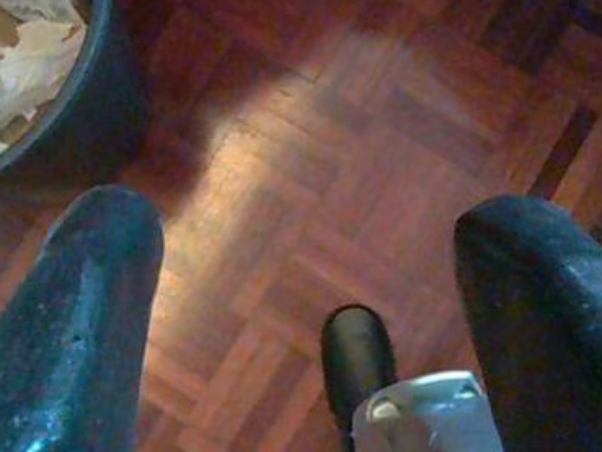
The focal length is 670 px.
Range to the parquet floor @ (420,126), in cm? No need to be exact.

67 cm

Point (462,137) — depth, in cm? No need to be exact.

67 cm

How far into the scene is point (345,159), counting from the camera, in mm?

672 mm

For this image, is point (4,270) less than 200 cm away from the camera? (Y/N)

Y

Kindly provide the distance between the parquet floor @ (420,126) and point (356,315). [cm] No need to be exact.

20 cm

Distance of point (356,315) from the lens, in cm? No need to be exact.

66 cm

